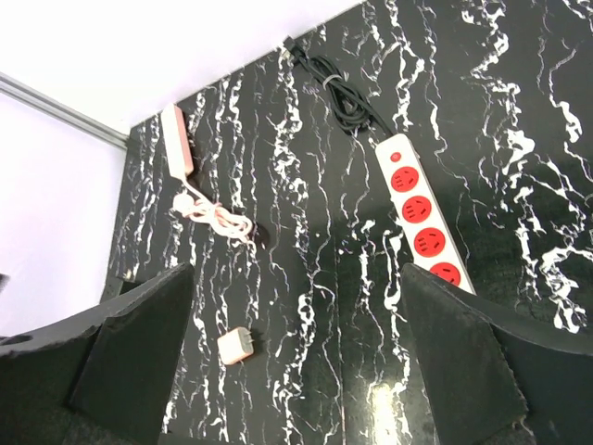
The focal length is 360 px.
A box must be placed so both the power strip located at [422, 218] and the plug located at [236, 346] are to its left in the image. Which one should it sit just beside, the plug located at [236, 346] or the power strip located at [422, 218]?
the power strip
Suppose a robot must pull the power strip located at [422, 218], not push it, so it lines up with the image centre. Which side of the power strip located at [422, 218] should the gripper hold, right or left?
left
